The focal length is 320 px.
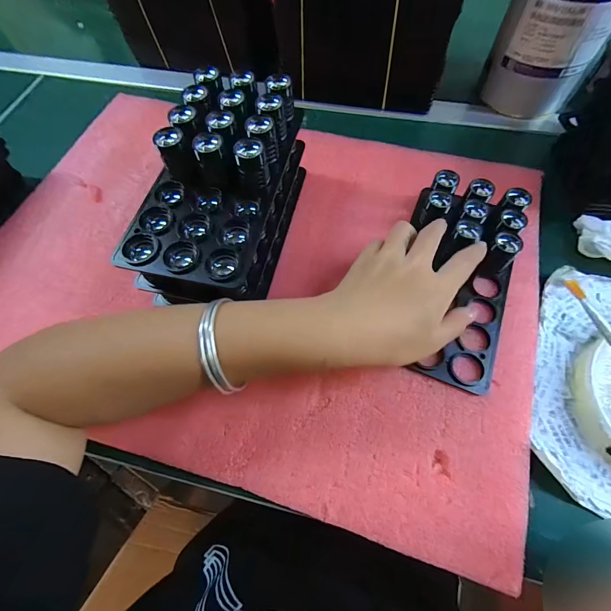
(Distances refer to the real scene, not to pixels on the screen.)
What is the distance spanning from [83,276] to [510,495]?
0.395 metres

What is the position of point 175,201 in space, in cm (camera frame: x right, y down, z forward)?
(-10.2, -8.2, 25.3)

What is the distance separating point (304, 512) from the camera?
0.222 meters

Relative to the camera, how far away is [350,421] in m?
0.245

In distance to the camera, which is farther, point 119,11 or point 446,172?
point 119,11

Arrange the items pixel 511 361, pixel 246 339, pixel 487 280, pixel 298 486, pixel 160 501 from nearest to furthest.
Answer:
pixel 246 339
pixel 298 486
pixel 511 361
pixel 487 280
pixel 160 501

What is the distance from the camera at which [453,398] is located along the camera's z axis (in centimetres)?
25.1

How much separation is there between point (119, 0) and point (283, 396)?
502 mm

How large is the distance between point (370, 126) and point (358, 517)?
44.6cm

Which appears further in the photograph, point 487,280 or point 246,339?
point 487,280

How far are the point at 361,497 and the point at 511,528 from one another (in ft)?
0.324

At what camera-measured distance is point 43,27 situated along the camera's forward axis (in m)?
0.681

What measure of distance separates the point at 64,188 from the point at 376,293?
35.9cm

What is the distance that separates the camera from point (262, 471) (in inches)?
9.22

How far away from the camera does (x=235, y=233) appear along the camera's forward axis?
0.787ft

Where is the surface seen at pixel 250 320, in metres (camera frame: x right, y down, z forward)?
(-0.035, 0.009, 0.203)

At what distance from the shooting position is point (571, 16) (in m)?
0.309

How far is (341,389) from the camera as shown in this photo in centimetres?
25.7

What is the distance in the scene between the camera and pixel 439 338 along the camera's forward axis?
0.733 feet

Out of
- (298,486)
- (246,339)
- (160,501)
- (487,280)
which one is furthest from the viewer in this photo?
(160,501)

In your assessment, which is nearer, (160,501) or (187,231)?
(187,231)

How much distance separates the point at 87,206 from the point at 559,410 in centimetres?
47.8

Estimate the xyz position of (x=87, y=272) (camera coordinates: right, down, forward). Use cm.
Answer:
(-20.8, -3.1, 30.7)
